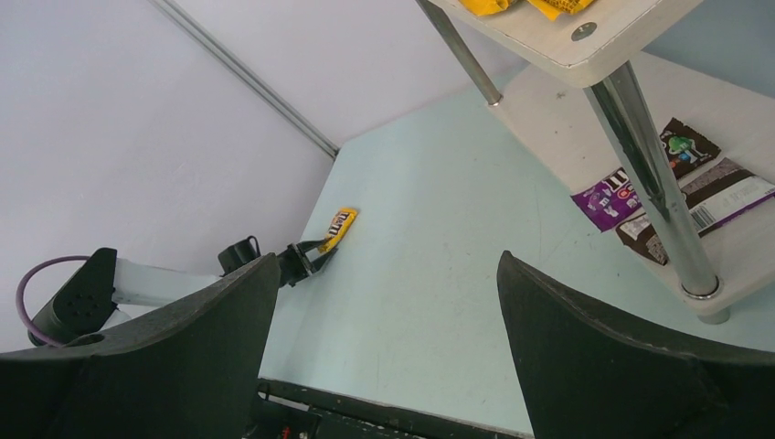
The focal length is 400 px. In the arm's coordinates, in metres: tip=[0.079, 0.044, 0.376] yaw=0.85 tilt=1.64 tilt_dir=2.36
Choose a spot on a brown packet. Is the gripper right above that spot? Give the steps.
Brown packet: pixel (727, 191)
Going straight down, the gripper lands: below the picture
Gap right in the picture: about 0.164 m
Gap up in the picture: about 0.173 m
Picture right, in the arm's axes = (cos(yaw), sin(yaw)) = (cos(0.85), sin(0.85)) = (0.660, 0.751)
Picture up, in the arm's axes = (-sin(yaw), cos(yaw)) = (-0.751, 0.660)
Move = gap right * picture right + gap up * picture up = 0.164 * (0.660, 0.751) + 0.173 * (-0.751, 0.660) = (-0.022, 0.237) m
Target = tip + move = (0.079, 0.044) + (-0.022, 0.237) = (0.057, 0.281) m
Length of the move = sqrt((-0.022)^2 + 0.237^2) = 0.238 m
Lined up (within 0.02 m)? 0.238 >= 0.02, so no
